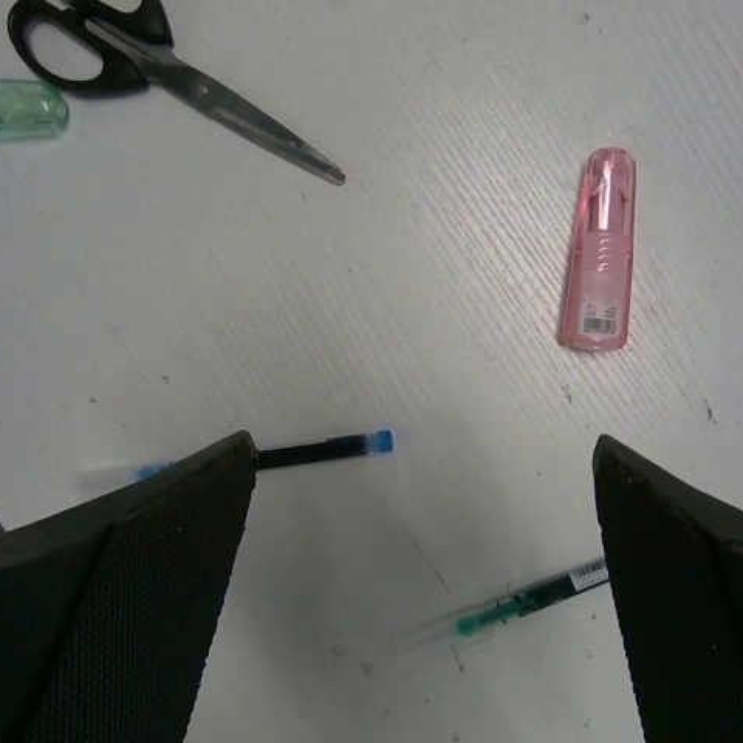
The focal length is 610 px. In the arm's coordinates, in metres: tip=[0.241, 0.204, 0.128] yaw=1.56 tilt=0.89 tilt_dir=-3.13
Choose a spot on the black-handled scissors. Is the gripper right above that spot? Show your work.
Black-handled scissors: pixel (132, 42)
Going straight down, the gripper lands at: (440, 420)
Gap right in the picture ≈ -0.135 m
Gap up in the picture ≈ 0.163 m
Picture right, in the arm's axes = (cos(yaw), sin(yaw)) = (cos(1.56), sin(1.56)) = (0.011, 1.000)
Picture up, in the arm's axes = (-sin(yaw), cos(yaw)) = (-1.000, 0.011)
Move = gap right × picture right + gap up × picture up = -0.135 × (0.011, 1.000) + 0.163 × (-1.000, 0.011) = (-0.164, -0.133) m
New position = tip + move = (0.241, 0.204) + (-0.164, -0.133) = (0.077, 0.071) m
Length of the move = √((-0.164)² + (-0.133)²) = 0.211 m
Lined up (within 0.02 m)? 0.211 ≥ 0.02, so no
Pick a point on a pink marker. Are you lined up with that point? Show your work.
Pink marker: pixel (599, 271)
Going straight down, the gripper lands at: (440, 420)
Gap right in the picture ≈ 0.065 m
Gap up in the picture ≈ 0.062 m
Picture right, in the arm's axes = (cos(yaw), sin(yaw)) = (cos(1.56), sin(1.56)) = (0.011, 1.000)
Picture up, in the arm's axes = (-sin(yaw), cos(yaw)) = (-1.000, 0.011)
Move = gap right × picture right + gap up × picture up = 0.065 × (0.011, 1.000) + 0.062 × (-1.000, 0.011) = (-0.061, 0.066) m
New position = tip + move = (0.241, 0.204) + (-0.061, 0.066) = (0.180, 0.270) m
Length of the move = √((-0.061)² + 0.066²) = 0.090 m
Lined up (within 0.02 m)? 0.090 ≥ 0.02, so no
